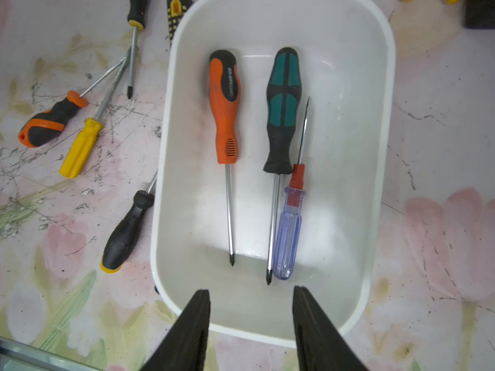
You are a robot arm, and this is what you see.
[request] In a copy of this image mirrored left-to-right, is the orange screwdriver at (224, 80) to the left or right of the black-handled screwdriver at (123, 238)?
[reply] left
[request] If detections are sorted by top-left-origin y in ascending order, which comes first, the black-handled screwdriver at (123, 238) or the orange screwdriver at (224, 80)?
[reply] the orange screwdriver
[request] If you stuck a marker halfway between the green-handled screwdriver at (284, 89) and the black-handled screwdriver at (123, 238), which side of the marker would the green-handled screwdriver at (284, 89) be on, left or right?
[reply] right
